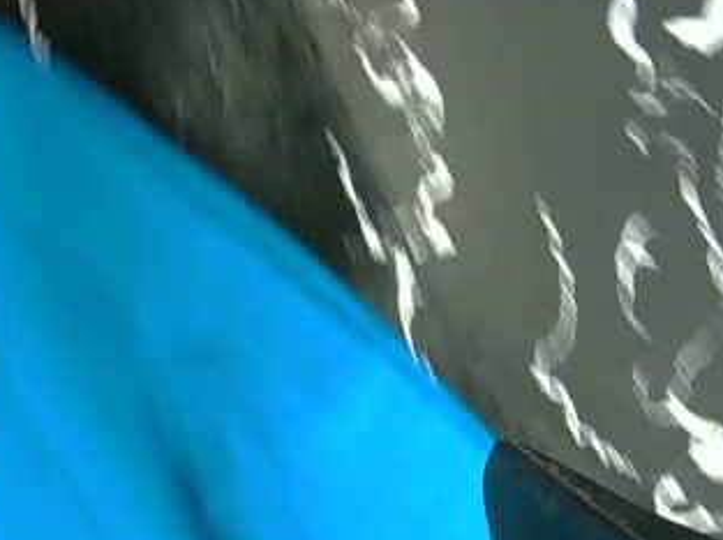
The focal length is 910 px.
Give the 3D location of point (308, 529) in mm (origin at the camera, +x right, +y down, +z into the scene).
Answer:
(-12, 58, 198)

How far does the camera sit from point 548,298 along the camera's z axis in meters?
0.201

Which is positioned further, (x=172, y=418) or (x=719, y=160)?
(x=719, y=160)

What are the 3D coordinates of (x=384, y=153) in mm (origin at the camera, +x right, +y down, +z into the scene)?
(4, -22, 174)

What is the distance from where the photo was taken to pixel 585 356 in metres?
0.211

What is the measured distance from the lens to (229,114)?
160 mm

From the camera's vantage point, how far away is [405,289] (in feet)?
0.612

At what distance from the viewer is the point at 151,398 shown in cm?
17.2

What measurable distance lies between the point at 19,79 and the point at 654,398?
0.161m

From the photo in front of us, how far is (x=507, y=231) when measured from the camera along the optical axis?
0.191m

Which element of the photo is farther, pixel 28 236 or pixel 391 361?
pixel 391 361

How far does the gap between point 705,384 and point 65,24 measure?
0.555 ft

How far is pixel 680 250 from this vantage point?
0.209 m

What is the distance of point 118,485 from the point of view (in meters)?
0.176

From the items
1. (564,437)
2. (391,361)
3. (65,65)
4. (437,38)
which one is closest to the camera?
(65,65)

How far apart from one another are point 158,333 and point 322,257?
0.114ft

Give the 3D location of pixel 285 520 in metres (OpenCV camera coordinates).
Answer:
(-0.017, 0.055, 0.195)

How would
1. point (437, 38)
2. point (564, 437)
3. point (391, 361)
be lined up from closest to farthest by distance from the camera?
point (437, 38)
point (391, 361)
point (564, 437)

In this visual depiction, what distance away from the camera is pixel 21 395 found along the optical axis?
0.162 m

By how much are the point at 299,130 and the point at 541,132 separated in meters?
0.050

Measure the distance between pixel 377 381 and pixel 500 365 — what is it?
0.030 metres

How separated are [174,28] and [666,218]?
11.3 cm

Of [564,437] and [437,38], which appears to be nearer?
[437,38]
